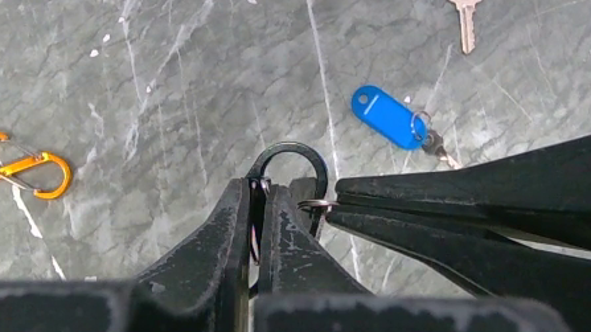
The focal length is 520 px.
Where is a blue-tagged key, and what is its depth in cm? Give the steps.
Location: (376, 109)
Edge pixels: (353, 95), (424, 138)
Apparent size = sqrt((424 - 353)^2 + (138 - 95)^2) = 83 px
Physical size: about 4.8 cm
Depth = focal length * physical size / apparent size = 520 * 4.8 / 83 = 30.1 cm
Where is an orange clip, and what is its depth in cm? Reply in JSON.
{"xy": [9, 169], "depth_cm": 26.0}
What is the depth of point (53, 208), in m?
0.264
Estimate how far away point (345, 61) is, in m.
0.305
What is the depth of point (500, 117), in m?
0.314
